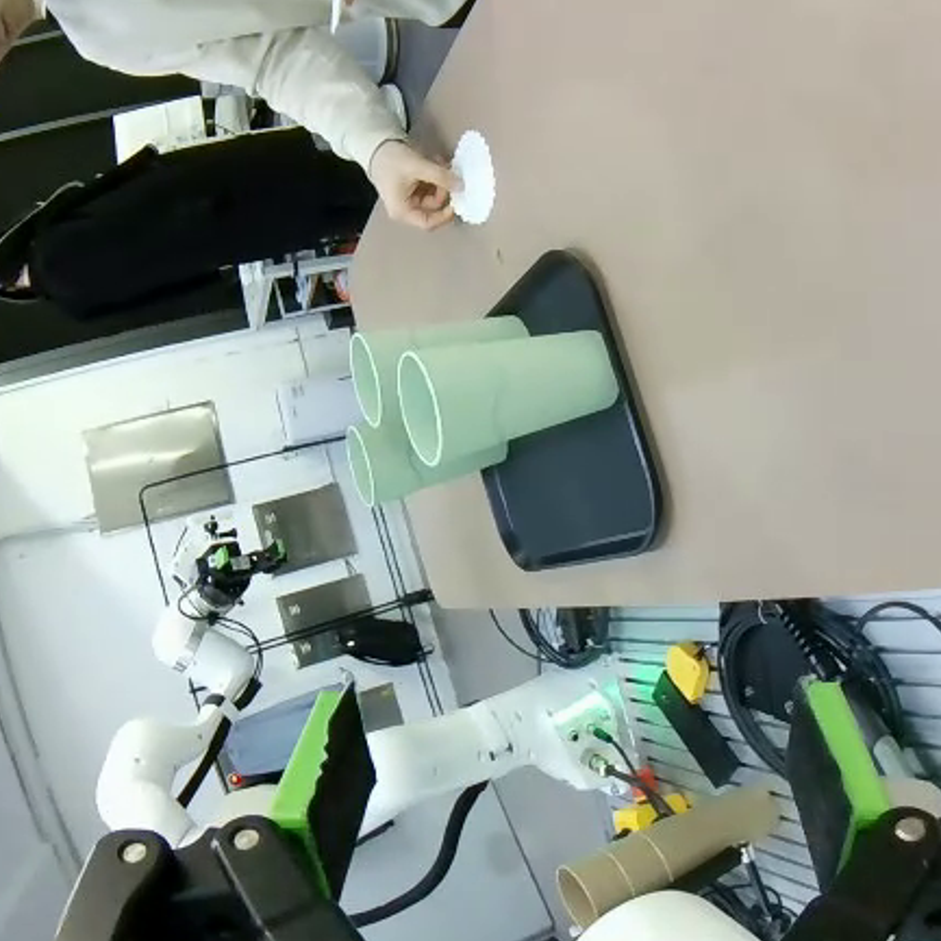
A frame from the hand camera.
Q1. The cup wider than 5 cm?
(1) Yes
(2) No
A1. (1)

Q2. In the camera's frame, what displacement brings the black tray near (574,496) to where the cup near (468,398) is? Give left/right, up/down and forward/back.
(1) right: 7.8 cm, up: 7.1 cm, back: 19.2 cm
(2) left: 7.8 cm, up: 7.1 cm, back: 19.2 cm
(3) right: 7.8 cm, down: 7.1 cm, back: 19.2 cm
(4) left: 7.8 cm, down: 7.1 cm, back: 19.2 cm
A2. (2)

